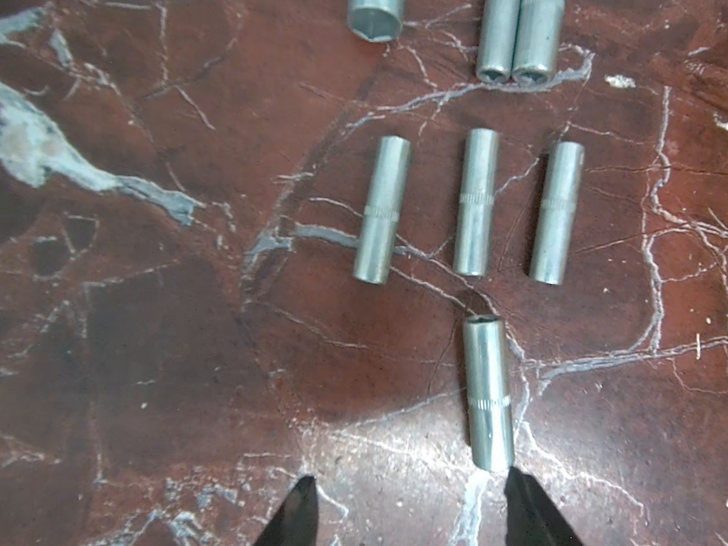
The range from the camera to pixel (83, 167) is 15 centimeters.
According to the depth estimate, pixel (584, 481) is 15 centimeters from the camera.
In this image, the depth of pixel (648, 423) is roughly 15 centimeters.
